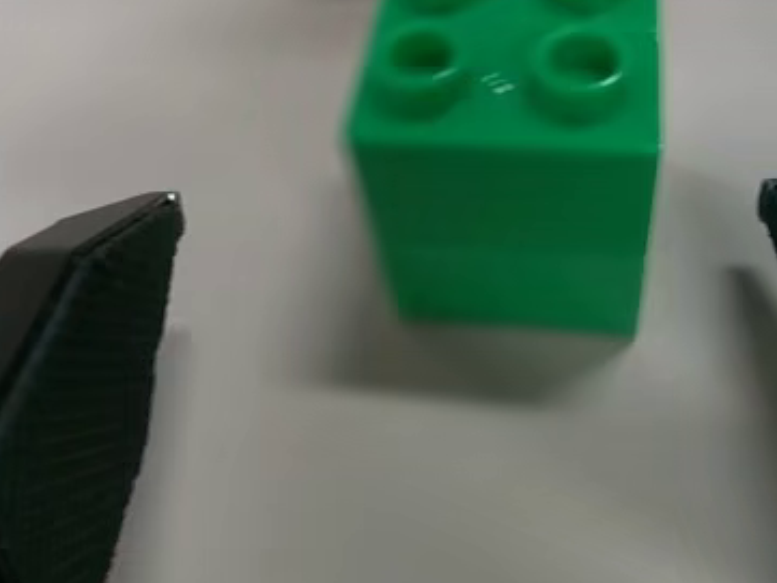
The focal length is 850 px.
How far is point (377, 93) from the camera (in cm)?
8.9
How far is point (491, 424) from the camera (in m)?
0.10
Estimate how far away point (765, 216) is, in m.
0.10
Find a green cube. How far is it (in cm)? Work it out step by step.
Pixel: (506, 106)
Edge pixels: (352, 110), (659, 134)
Size in pixels = √((659 − 352)² + (134 − 110)²) = 308 px
Actual size ≈ 3.1 cm
Distance from the camera = focal length × actual size ÷ size in pixels = 850 × 3.1 ÷ 308 = 8.6 cm
